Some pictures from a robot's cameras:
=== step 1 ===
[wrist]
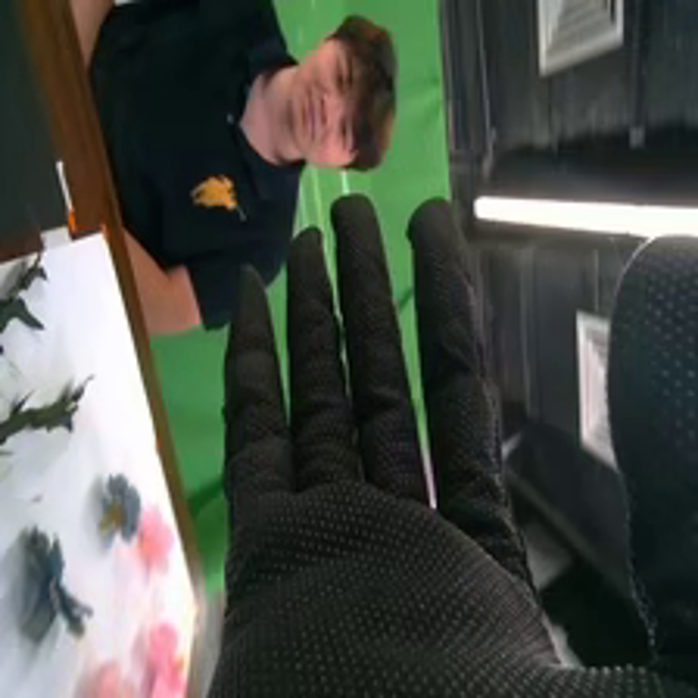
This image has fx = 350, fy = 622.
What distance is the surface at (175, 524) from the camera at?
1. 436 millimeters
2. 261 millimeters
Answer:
1
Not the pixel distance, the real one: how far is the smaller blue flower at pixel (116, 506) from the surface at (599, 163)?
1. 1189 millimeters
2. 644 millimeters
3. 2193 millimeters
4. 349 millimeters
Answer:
3
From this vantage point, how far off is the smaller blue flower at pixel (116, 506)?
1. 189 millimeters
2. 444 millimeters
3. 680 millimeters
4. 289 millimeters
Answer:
4
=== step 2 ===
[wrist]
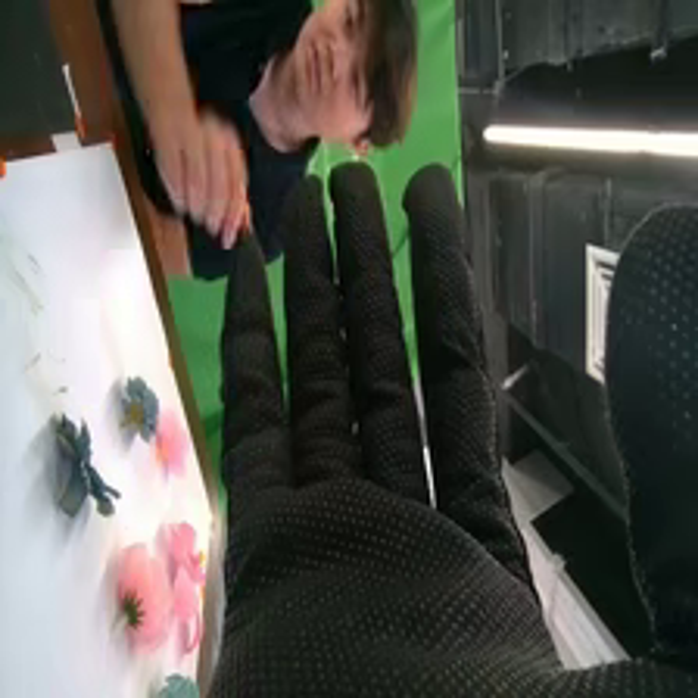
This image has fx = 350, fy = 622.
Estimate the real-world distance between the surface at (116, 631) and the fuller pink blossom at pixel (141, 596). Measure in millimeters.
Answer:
19 millimeters.
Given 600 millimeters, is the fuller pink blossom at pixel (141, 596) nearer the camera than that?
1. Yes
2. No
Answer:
1
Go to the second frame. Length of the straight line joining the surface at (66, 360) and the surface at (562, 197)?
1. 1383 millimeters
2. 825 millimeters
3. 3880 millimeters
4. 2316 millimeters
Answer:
4
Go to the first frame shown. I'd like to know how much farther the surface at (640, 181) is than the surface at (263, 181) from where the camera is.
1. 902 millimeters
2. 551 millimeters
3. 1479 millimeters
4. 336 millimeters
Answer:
1
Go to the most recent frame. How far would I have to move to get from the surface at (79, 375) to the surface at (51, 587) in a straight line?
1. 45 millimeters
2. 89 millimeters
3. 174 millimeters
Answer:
2
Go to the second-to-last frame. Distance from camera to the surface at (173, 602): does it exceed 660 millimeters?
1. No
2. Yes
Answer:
1
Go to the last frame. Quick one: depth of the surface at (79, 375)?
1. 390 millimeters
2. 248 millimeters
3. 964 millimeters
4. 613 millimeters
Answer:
2
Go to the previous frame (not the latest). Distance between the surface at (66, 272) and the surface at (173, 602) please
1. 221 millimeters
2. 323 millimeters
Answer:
1
